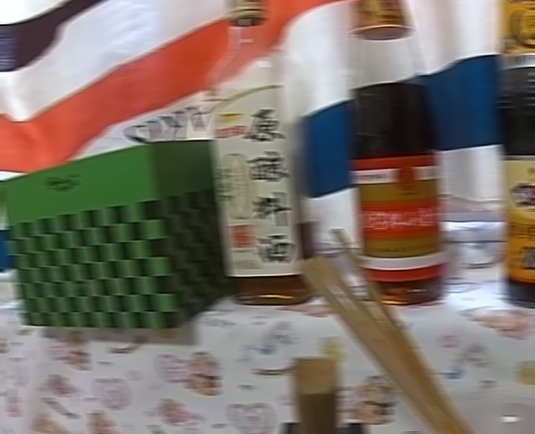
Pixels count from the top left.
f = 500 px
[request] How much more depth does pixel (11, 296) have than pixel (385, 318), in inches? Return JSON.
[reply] {"result_in": 9.7}
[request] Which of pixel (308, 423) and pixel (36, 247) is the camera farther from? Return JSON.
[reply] {"result": "pixel (36, 247)"}
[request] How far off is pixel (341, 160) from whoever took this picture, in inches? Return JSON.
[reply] {"result_in": 14.6}
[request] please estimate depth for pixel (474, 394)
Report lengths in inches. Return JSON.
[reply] {"result_in": 11.3}
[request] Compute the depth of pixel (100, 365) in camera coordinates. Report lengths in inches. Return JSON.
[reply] {"result_in": 15.7}
